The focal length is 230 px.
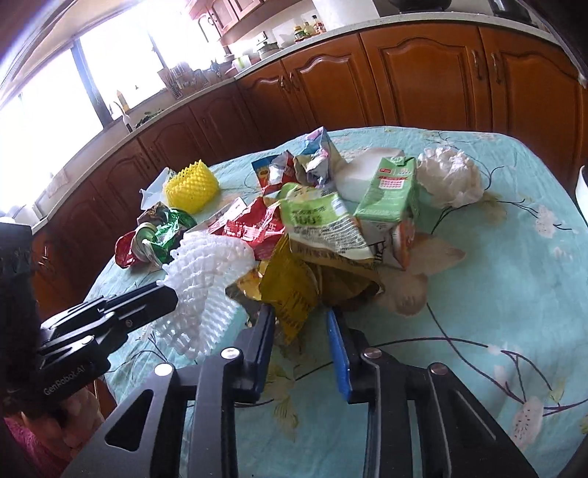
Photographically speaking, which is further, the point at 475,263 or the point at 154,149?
the point at 154,149

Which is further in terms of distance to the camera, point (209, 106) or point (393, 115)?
point (209, 106)

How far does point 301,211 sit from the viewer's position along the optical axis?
16.9cm

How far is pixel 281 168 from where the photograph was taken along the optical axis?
0.258 m

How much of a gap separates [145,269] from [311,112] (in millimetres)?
1063

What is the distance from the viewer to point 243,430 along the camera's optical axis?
104 mm

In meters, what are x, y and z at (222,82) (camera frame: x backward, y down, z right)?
(-1.058, -1.058, -0.478)

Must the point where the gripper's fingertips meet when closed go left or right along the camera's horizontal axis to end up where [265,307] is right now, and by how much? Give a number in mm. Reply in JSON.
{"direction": "left", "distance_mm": 19}

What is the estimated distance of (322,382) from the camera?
0.115 metres

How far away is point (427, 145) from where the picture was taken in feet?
0.863

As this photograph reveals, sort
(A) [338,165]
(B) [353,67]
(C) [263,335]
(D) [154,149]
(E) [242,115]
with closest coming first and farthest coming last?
(C) [263,335]
(A) [338,165]
(B) [353,67]
(D) [154,149]
(E) [242,115]

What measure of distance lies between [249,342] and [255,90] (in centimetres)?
143.7

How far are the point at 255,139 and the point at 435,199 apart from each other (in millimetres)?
1455

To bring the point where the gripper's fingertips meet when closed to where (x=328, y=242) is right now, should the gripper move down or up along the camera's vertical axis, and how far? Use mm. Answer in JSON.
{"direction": "up", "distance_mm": 42}

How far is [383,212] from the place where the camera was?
130 millimetres

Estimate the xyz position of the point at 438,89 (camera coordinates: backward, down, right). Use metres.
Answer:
(-0.518, -0.568, 0.487)

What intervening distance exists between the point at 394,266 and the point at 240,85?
151.0 cm

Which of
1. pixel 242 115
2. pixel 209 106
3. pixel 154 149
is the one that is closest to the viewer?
pixel 154 149

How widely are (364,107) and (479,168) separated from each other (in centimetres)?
79.4

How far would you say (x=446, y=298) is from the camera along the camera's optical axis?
120 millimetres

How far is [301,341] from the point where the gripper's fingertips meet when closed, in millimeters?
23

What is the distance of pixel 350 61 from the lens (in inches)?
25.50

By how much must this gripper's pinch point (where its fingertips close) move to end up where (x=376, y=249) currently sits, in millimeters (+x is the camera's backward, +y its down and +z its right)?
(-18, -39, 51)

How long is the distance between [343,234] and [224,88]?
147.8 cm

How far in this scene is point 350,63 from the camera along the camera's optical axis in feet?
2.151

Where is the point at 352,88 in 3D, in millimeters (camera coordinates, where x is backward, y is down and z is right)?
(-751, -693, 226)

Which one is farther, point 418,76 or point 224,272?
point 418,76
